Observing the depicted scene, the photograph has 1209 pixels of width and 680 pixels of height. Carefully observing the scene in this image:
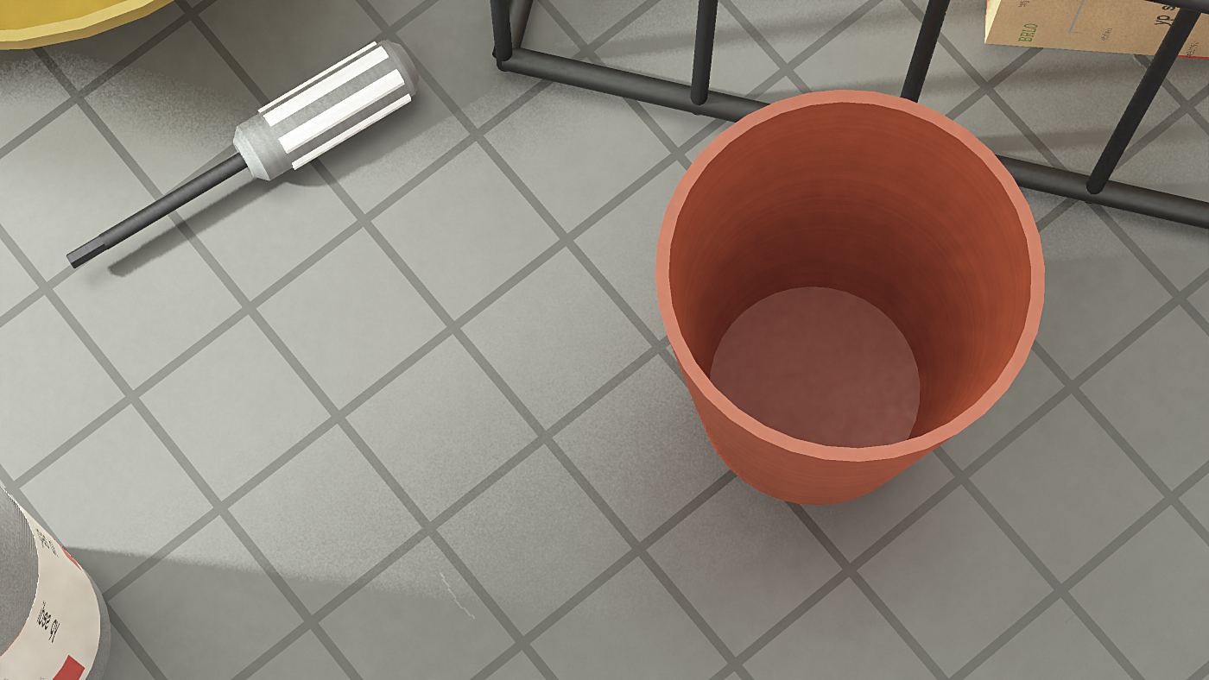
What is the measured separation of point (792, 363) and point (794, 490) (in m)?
0.05

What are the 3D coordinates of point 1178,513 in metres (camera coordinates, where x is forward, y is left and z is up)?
(0.668, -0.147, -0.045)

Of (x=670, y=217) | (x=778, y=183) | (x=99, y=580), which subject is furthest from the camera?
(x=99, y=580)

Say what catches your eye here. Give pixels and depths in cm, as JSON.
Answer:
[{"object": "screwdriver", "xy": [291, 131], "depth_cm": 67.8}]

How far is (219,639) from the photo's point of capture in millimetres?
659

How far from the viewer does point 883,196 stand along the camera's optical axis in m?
0.63

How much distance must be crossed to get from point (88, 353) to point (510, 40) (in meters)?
0.14

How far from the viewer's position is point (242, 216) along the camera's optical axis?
689mm

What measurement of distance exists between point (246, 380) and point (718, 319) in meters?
0.12

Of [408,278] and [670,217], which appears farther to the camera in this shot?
[408,278]

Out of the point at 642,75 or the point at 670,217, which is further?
the point at 642,75

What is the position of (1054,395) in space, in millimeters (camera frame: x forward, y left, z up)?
(676, -117, -14)

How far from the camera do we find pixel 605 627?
0.66 metres

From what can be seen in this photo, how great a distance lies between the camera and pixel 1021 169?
68.5 cm

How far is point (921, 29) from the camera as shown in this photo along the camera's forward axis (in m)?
0.61

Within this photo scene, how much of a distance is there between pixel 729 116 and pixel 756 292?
5.0cm

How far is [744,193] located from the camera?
2.016ft

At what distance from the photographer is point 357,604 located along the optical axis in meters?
0.66
